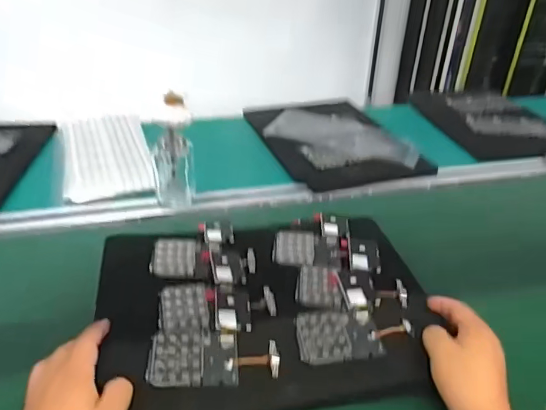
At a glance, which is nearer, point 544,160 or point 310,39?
point 544,160

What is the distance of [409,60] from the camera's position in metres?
2.107

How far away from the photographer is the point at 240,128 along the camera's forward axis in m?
1.137

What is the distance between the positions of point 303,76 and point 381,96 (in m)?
0.419

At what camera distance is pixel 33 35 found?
6.692ft

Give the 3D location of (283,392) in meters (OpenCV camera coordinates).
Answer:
(0.010, 0.166, 0.398)

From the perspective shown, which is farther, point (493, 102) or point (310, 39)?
point (310, 39)

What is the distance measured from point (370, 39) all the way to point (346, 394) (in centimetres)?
205.3

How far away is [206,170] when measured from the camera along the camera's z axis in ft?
3.802

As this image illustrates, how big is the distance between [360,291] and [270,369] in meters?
0.133

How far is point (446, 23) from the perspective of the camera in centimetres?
175.2

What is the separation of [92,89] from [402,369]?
2.244 m

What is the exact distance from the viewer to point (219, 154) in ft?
3.780

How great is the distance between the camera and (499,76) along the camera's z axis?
182.1 cm

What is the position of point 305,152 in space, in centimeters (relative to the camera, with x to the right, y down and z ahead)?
(5.7, -9.2, 78.9)

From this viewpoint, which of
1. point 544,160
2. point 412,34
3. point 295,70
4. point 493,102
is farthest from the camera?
point 295,70

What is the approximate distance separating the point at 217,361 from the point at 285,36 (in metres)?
2.036

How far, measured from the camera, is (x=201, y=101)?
2.304m

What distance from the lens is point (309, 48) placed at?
87.53 inches

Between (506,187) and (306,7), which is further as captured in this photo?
(306,7)

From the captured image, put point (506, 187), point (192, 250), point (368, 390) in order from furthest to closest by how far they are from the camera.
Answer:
point (506, 187)
point (192, 250)
point (368, 390)

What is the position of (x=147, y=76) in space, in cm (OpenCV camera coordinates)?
(-64.5, -65.7, 230.2)

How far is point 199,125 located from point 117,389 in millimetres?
850
